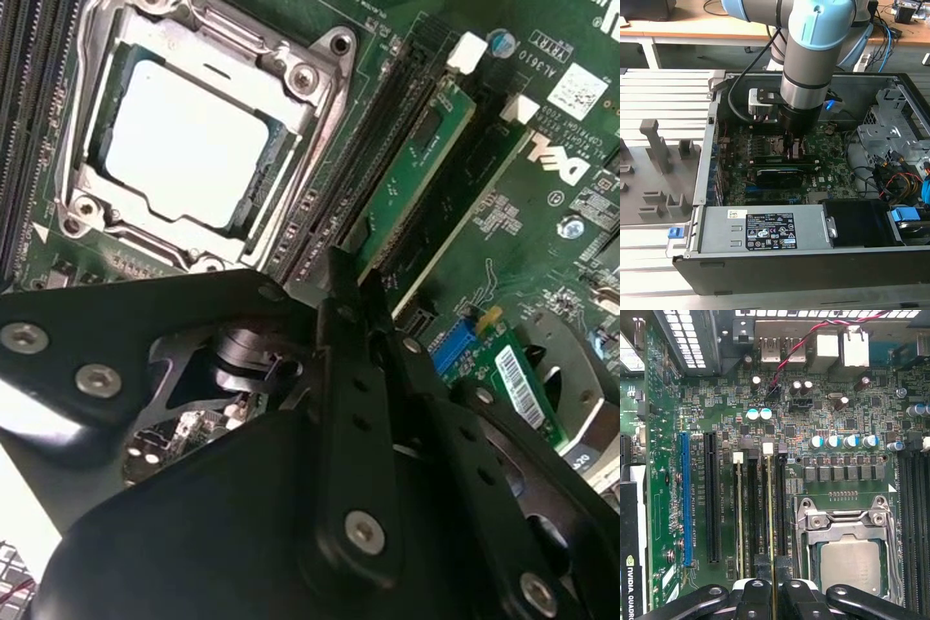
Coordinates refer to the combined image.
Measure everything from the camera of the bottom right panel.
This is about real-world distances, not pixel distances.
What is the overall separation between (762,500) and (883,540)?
0.309 ft

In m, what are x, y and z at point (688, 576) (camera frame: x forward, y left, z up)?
(0.175, 0.061, -0.079)

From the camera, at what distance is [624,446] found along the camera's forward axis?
0.538ft

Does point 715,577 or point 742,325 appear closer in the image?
point 742,325

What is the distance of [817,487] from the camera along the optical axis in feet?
0.625

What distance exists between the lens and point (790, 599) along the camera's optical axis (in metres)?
0.100

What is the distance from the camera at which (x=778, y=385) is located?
171mm

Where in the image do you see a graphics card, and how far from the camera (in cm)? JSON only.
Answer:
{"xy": [632, 536], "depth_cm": 10.7}

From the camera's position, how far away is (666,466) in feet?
0.433

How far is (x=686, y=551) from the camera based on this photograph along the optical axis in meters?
0.167

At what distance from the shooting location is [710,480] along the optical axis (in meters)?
0.177

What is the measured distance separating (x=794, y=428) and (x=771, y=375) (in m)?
0.042

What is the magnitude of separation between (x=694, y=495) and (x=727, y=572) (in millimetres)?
60

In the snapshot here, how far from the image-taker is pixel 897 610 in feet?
0.311

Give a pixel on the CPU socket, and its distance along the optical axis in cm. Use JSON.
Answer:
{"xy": [849, 551], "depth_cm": 18.5}

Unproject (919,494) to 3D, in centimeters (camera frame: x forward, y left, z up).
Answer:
(20.1, -10.9, -2.2)

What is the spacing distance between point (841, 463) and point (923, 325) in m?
0.102

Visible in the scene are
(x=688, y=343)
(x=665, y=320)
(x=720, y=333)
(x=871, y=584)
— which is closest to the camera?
(x=665, y=320)

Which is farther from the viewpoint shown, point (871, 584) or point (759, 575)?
point (871, 584)
